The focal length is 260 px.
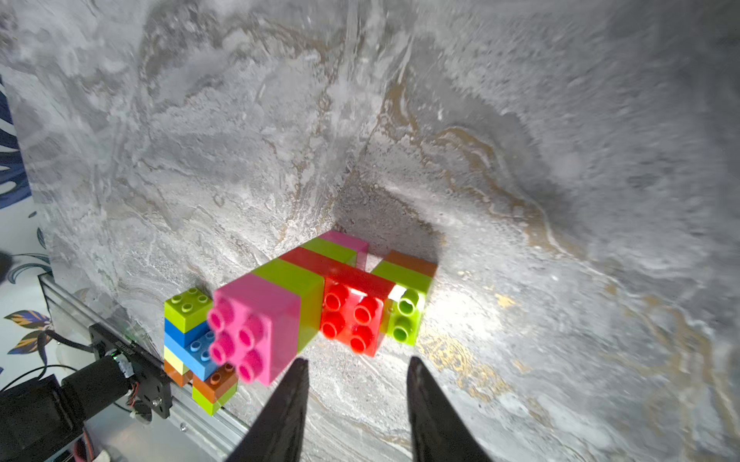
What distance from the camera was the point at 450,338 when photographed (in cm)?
16.9

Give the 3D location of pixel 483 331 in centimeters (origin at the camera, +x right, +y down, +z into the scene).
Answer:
(7.7, 6.0, 15.9)

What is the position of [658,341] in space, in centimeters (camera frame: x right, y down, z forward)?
(14.3, 5.1, 12.4)

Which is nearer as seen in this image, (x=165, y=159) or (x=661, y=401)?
(x=661, y=401)

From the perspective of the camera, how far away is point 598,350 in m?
0.135

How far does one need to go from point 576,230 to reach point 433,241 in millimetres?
70

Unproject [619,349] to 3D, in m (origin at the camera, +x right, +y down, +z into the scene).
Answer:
(0.132, 0.058, 0.131)

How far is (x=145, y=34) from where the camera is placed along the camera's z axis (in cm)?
22.7

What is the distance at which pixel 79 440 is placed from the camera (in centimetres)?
58.2

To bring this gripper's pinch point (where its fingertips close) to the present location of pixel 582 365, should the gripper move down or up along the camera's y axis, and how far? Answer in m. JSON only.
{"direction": "down", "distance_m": 0.020}

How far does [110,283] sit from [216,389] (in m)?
0.258

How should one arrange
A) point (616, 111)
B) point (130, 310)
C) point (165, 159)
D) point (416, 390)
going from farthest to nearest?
point (130, 310), point (165, 159), point (616, 111), point (416, 390)

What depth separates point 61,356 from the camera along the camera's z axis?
1.681 feet

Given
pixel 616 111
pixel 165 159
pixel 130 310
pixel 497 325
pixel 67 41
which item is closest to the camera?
pixel 616 111

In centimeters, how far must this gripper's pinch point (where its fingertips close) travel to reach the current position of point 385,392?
12.9

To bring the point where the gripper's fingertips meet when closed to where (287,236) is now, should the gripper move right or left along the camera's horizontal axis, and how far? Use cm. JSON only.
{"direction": "left", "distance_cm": 5.8}

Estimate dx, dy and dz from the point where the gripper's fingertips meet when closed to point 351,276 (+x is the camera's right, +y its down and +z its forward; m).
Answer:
(-0.005, -0.027, 0.039)

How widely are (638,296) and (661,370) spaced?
0.121ft

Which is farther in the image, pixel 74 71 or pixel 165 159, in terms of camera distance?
pixel 74 71

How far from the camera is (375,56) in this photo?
15.0cm

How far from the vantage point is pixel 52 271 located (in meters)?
0.469

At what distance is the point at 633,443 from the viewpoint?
5.42 inches

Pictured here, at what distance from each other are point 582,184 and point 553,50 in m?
0.059

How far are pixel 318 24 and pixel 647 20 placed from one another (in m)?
0.157

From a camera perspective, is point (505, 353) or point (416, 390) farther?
point (505, 353)

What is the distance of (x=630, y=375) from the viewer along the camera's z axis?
131mm

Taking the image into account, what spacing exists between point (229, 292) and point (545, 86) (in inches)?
6.58
